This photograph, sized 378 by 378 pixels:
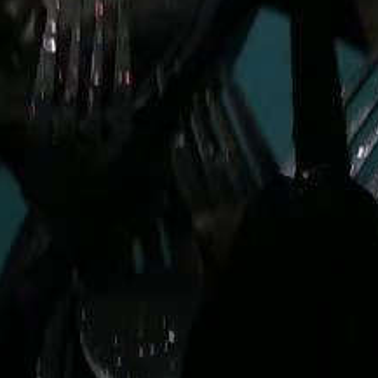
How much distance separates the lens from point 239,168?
11.9cm

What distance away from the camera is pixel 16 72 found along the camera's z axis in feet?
0.42

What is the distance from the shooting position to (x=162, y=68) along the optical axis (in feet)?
0.42

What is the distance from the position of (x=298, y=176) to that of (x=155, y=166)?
0.082 ft

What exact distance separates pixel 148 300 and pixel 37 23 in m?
0.06

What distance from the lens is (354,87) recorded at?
4.93 inches

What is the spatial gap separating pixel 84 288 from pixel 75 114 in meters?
0.03

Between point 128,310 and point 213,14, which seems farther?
point 213,14

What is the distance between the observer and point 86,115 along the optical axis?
0.12 metres

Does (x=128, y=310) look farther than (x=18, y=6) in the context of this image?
No

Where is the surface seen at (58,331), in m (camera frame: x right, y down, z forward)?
(-0.019, 0.020, 0.106)

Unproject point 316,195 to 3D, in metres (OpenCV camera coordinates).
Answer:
(0.017, 0.001, 0.094)

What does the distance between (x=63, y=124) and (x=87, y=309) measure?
0.03m

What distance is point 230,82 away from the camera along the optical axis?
0.427 ft

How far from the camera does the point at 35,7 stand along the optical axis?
13.1 centimetres

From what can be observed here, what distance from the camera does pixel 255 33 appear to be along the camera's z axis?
0.520ft
